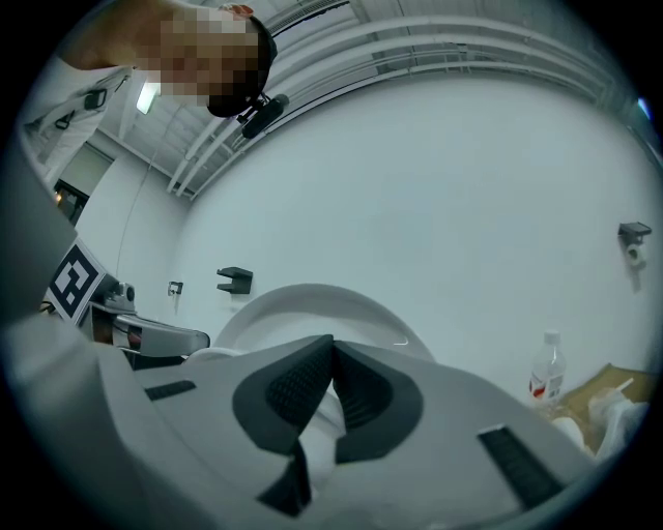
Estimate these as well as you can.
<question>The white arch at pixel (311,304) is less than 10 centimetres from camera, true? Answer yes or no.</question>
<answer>no</answer>
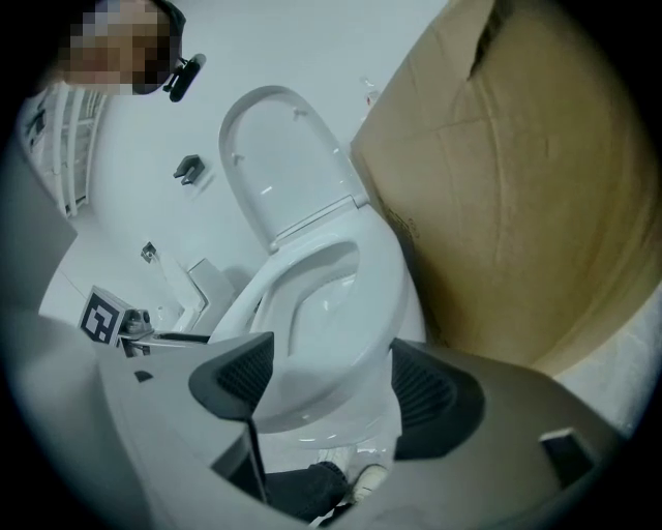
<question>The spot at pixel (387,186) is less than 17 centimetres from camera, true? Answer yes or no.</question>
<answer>no</answer>
